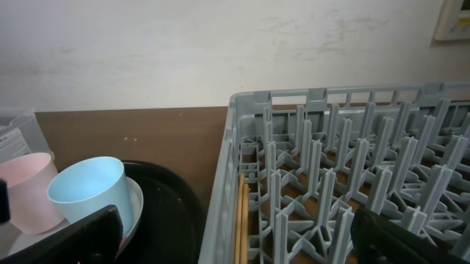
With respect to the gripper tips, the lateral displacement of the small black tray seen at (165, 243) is 0.081 m to the left.
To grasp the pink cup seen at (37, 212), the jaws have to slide left.
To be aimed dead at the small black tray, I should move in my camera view down.
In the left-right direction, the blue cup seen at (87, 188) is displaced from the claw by 0.175 m to the left.
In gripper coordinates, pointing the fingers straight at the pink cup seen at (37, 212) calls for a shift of 0.232 m to the left and 0.131 m down.
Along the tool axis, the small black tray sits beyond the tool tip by 0.129 m.
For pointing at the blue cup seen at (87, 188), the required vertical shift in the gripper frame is down.
